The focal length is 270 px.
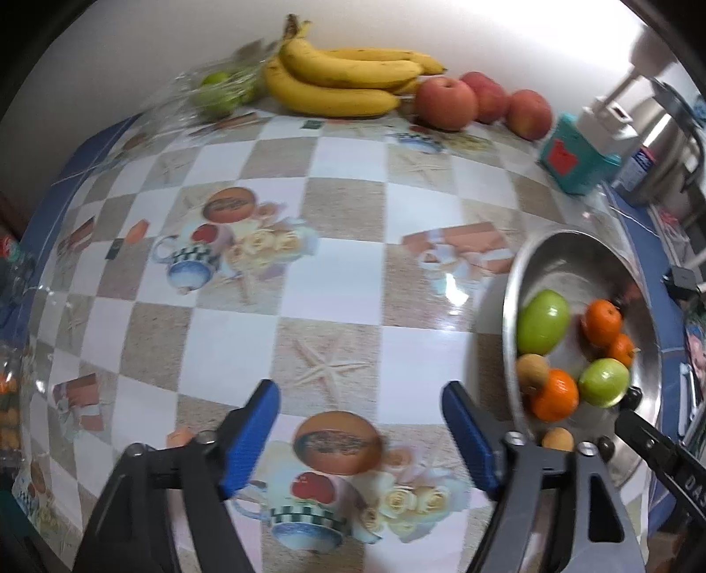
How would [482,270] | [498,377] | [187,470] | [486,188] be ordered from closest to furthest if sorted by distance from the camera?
[187,470] → [498,377] → [482,270] → [486,188]

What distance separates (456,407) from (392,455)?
77mm

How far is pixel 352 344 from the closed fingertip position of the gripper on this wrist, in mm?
40

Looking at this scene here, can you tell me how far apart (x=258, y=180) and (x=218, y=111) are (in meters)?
0.165

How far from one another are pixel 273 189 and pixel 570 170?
0.331m

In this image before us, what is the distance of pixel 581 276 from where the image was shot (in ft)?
0.642

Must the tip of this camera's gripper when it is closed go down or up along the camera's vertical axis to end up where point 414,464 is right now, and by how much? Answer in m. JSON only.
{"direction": "down", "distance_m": 0.060}

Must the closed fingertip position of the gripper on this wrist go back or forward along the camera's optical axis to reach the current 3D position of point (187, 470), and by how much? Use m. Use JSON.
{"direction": "back", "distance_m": 0.077}

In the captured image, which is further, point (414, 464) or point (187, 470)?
point (414, 464)

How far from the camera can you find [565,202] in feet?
0.766

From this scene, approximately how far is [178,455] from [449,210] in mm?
235

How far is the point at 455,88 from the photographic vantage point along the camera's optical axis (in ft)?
0.673

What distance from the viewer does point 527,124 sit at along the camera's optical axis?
24.7cm

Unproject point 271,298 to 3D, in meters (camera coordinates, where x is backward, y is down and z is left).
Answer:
(-0.176, -0.008, 0.058)

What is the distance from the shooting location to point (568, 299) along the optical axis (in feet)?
0.620

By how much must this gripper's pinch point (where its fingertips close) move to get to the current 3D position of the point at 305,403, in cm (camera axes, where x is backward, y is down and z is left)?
(-2.3, 2.1, 3.1)

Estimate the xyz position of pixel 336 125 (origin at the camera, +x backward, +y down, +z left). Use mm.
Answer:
(-241, -198, 23)

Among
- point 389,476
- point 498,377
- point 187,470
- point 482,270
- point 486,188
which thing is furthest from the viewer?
point 486,188

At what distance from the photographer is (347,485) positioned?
13.8 centimetres

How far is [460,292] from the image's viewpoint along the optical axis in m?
0.184

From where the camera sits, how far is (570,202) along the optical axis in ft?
0.771

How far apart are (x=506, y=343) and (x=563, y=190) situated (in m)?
0.261

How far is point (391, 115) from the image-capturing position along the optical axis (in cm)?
26.1

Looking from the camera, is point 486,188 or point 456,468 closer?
point 456,468

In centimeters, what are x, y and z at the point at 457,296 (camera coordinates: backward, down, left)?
(-18.3, -0.9, -7.1)

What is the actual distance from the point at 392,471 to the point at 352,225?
0.173 metres

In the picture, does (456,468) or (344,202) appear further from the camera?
(344,202)
